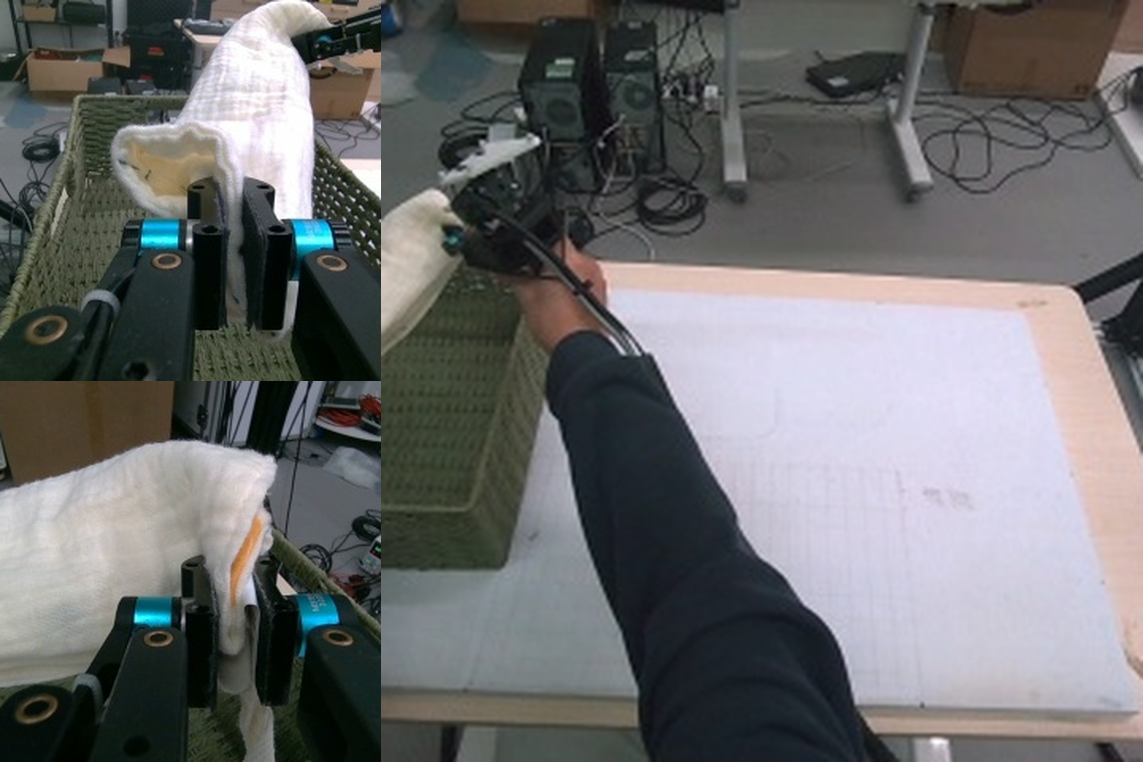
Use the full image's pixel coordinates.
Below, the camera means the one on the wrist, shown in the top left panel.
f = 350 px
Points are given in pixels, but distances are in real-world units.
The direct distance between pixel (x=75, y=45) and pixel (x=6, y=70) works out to 0.58 m.
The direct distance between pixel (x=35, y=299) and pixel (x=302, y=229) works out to 0.19 m.
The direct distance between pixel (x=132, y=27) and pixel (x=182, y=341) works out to 3.02 m.
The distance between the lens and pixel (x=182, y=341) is 0.05 m.
